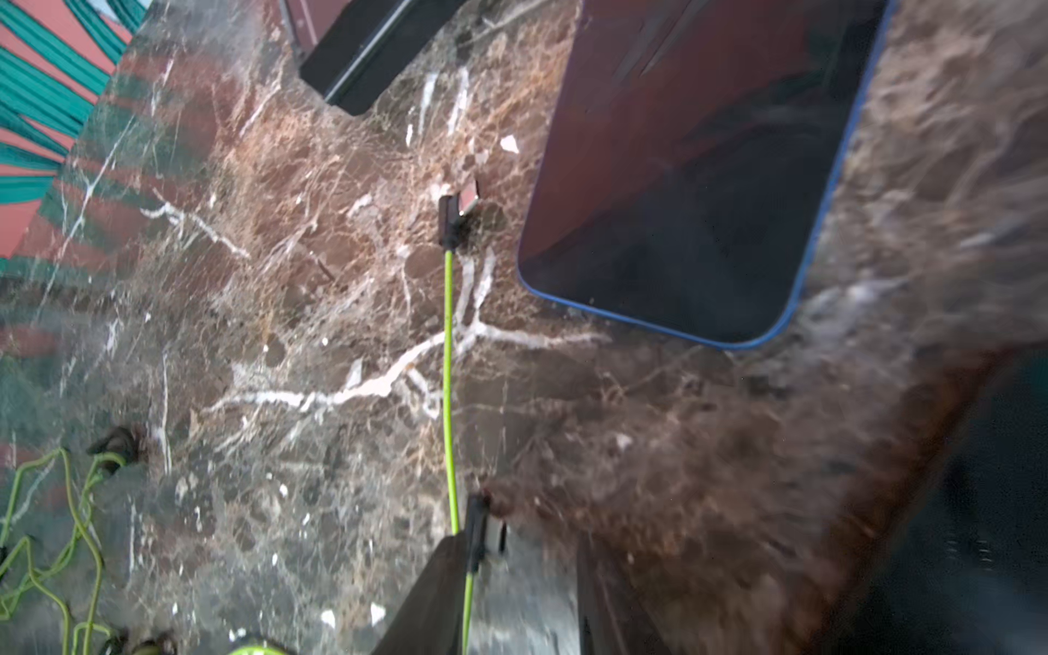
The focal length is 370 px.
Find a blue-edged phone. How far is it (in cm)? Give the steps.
Pixel: (707, 114)
Edge pixels: (557, 105), (835, 181)
Size in the image = √((835 - 557)² + (181 - 105)²) = 288 px
Real size ≈ 7.3 cm
Depth = focal length × real size / size in the image = 370 × 7.3 / 288 = 9.4 cm
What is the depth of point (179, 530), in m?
0.21
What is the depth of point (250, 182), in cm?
20.4
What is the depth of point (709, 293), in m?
0.09
